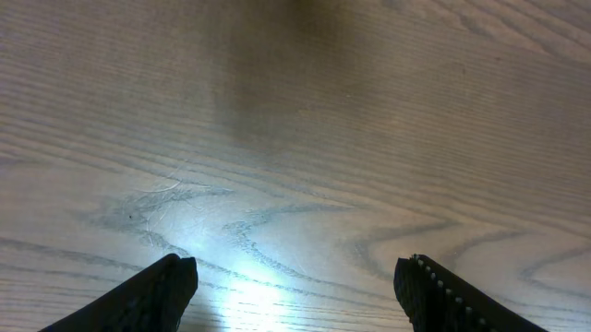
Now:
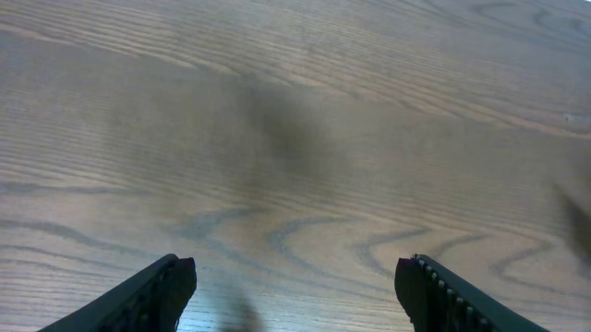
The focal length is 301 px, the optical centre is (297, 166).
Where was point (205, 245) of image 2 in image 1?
[140, 240]
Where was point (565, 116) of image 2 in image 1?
out of view
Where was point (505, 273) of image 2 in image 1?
[533, 277]
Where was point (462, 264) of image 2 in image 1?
[483, 266]
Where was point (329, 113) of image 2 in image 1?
[341, 36]
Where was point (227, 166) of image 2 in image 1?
[169, 123]
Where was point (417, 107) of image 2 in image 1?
[488, 31]
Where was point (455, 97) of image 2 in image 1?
[555, 14]
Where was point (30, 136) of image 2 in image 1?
out of view
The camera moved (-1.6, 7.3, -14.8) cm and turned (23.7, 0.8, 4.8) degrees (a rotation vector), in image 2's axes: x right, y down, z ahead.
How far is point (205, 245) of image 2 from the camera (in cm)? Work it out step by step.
In image 1: (140, 240)
Lens distortion: small
With the camera's turn undone = (140, 240) rotated by (-23.7, -0.8, -4.8) degrees = (111, 417)
Parallax in y = 417 - 245 = 172 px
Pixels from centre = 417 - 166 = 251 px
Depth = (focal length * move down - pixels from centre * move ahead) / parallax = (301 * 7.3 - 251 * (-14.8)) / 172 = (2197.3 - (-3714.8)) / 172 = 5912.1 / 172 = 34.4 cm
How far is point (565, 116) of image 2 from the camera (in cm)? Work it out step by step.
In image 1: out of view, so can't triangulate
Depth by eye ~ 51.1 cm
